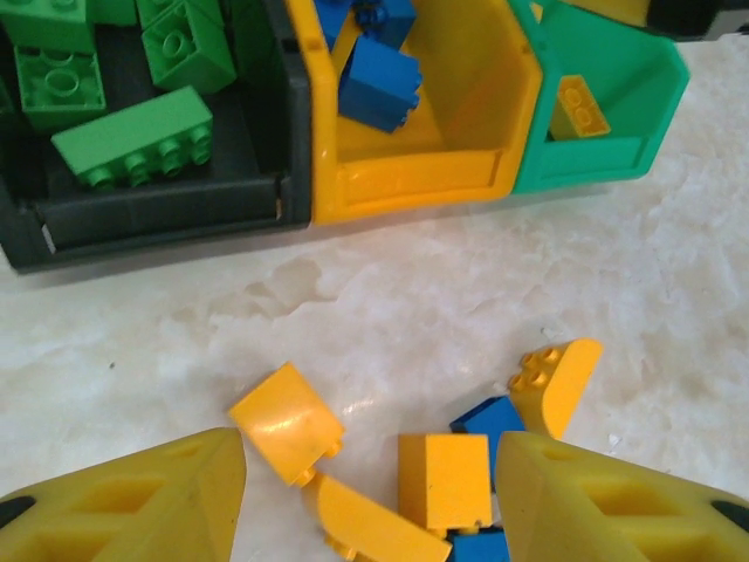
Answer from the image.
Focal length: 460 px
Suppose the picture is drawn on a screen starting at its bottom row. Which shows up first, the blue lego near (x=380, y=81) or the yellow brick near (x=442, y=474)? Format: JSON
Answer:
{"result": "the yellow brick"}
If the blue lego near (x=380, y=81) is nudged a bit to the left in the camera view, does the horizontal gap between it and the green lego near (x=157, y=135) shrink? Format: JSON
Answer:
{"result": "yes"}
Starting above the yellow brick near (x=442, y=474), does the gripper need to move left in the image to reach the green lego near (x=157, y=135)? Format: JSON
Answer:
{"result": "yes"}
